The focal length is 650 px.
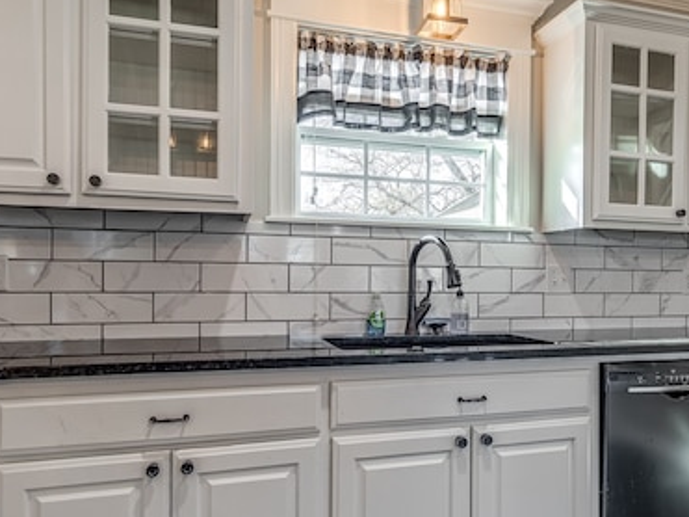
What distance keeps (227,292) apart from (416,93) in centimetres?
107

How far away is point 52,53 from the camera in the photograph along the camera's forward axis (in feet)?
6.71

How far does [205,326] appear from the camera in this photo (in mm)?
2427

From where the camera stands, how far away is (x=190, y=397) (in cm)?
179

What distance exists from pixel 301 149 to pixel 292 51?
1.19 feet

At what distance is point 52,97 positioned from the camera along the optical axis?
6.72 ft

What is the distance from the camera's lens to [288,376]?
1.85 m

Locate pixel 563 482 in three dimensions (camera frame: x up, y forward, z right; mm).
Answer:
(-726, 2032, 711)

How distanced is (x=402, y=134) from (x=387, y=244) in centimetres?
47

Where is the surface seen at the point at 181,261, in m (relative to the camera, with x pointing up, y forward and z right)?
(-0.01, 2.42, -0.57)

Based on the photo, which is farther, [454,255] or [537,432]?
[454,255]

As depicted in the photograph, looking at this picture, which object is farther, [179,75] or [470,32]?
[470,32]

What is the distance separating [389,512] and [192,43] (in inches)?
61.8

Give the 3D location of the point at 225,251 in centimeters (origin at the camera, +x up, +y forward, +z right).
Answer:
(2, 246, -42)

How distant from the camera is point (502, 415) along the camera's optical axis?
199 centimetres

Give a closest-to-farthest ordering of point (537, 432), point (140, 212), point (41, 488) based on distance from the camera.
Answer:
point (41, 488) → point (537, 432) → point (140, 212)

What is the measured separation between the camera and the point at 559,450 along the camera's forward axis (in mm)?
2033

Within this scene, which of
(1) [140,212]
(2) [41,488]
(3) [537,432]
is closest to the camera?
(2) [41,488]

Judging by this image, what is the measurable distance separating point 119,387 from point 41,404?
18cm

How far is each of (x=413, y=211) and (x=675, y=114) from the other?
1151mm

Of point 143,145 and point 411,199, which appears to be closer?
point 143,145

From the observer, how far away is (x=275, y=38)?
2.51 metres

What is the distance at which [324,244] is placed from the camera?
2.55 metres
